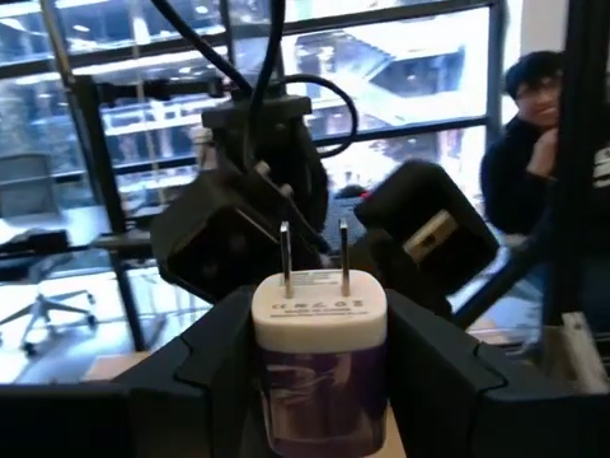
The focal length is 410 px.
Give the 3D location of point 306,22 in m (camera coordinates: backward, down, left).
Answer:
(-3.043, -1.523, -0.010)

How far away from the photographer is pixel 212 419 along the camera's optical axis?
0.06 metres

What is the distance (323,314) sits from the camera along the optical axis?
0.274 ft

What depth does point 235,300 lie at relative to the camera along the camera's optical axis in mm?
94

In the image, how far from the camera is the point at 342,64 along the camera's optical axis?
3177mm

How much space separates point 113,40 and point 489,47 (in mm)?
2795

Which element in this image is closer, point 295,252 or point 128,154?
point 295,252

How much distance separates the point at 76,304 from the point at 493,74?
349.7cm

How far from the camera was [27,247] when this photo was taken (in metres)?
1.69

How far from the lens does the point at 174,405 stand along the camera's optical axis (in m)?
0.05

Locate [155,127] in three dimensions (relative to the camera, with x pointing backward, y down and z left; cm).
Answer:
(-311.9, -78.4, 116.0)

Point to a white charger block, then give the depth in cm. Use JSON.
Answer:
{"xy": [319, 344], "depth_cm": 8.2}

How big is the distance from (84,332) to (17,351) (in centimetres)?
38.7

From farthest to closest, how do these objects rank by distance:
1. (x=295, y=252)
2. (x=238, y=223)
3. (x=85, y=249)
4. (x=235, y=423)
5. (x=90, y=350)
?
(x=90, y=350) > (x=85, y=249) > (x=295, y=252) > (x=238, y=223) > (x=235, y=423)

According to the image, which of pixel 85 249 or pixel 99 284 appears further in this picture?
pixel 99 284

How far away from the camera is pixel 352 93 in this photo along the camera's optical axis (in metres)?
3.25

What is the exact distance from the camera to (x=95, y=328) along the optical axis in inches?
100.28

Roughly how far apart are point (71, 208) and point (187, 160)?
3.403 feet
